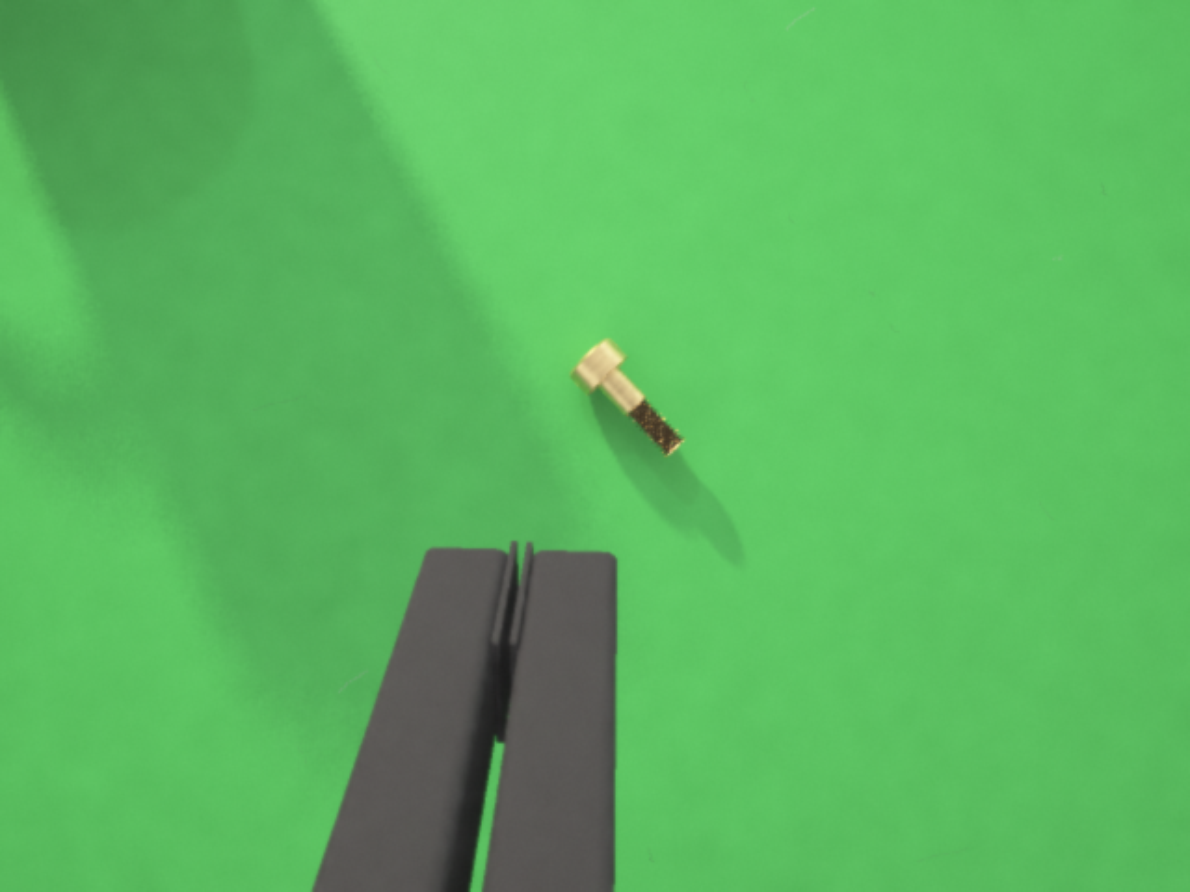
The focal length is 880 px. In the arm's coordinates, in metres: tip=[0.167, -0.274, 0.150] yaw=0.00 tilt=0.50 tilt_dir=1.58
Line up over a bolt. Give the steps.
Bolt: pixel (623, 393)
Going straight down, the gripper lands at: (574, 510)
Error right in the image ≈ 0.013 m
Error up in the image ≈ 0.032 m
Image right, in the arm's axes = (cos(yaw), sin(yaw)) = (cos(0.00), sin(0.00)) = (1.000, 0.000)
Image up, in the arm's axes = (-sin(yaw), cos(yaw)) = (0.000, 1.000)
Move = error right × image right + error up × image up = 0.013 × (1.000, 0.000) + 0.032 × (0.000, 1.000) = (0.013, 0.032) m
Goal = tip + move = (0.167, -0.274) + (0.013, 0.032) = (0.180, -0.242) m
Distance to move = √(0.013² + 0.032²) = 0.035 m
Lined up before moving (within 0.02 m)? 0.035 ≥ 0.02, so no
